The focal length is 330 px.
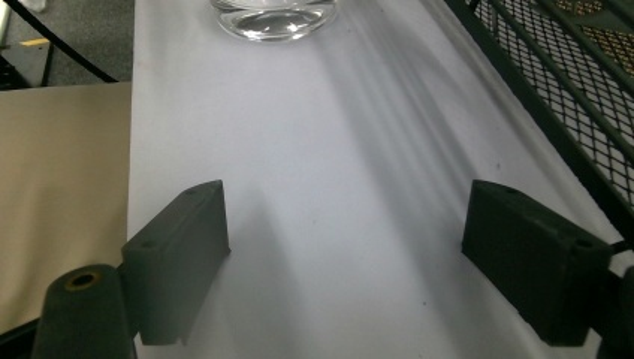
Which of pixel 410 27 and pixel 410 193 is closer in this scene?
pixel 410 193

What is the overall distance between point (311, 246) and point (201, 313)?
3.8 cm

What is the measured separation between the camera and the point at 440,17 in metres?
0.159

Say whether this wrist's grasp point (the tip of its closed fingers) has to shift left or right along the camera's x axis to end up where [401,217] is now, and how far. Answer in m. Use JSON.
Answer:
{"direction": "right", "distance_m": 0.019}

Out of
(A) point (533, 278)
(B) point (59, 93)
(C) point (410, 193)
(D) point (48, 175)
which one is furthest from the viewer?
(B) point (59, 93)

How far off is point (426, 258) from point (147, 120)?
116 millimetres

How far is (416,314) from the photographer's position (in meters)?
0.092

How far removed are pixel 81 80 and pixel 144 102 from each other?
1245mm

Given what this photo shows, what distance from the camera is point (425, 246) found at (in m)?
0.102

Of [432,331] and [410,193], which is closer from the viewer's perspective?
[432,331]

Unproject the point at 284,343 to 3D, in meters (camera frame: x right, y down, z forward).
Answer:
(-0.009, 0.045, 0.089)

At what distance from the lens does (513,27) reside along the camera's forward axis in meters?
0.094

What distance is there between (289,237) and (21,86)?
141.0 centimetres

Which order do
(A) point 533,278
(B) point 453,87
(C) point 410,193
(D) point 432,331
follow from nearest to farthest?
(A) point 533,278
(D) point 432,331
(C) point 410,193
(B) point 453,87

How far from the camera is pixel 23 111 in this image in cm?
22.2

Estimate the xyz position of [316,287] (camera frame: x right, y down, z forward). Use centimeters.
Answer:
(0.0, 3.2, 9.6)

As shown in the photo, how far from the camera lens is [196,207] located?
2.89 inches

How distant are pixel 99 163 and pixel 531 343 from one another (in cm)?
24.5

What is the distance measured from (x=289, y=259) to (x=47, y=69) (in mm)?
1434

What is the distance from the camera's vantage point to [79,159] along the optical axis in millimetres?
213

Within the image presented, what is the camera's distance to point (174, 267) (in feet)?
0.200

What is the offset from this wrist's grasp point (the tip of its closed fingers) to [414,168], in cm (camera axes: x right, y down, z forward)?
(2.6, -1.0, 0.4)

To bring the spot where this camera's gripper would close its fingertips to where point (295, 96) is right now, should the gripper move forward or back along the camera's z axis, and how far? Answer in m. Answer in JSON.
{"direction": "forward", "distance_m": 0.022}

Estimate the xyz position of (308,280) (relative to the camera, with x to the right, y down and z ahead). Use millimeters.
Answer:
(-2, 30, 97)

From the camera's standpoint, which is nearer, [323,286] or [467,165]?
[323,286]

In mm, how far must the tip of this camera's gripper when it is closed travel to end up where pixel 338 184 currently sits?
5

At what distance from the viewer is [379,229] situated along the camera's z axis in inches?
4.14
